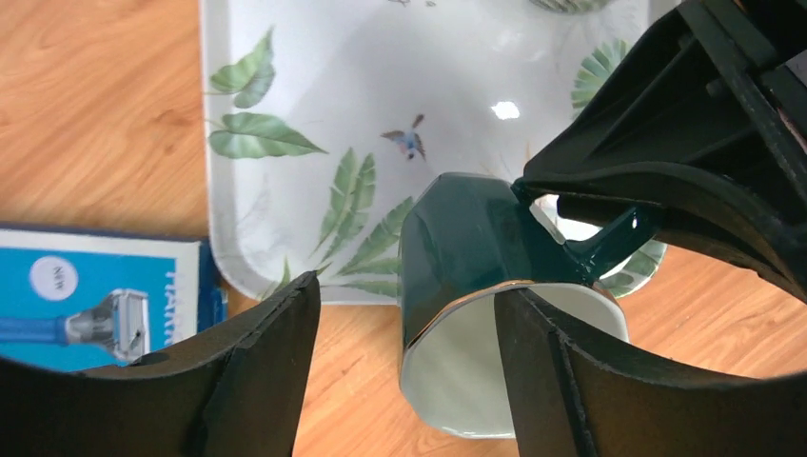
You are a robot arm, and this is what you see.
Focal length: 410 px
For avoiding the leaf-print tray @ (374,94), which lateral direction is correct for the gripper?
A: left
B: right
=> B
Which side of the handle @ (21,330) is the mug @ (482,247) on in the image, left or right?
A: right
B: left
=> A
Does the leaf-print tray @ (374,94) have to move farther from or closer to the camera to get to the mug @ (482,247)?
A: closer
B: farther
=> A
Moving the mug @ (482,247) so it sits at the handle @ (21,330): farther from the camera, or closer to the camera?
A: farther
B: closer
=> A
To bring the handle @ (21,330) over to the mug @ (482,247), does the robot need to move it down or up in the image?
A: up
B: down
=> A
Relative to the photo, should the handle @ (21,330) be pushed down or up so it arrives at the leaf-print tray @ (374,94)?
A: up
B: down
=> A
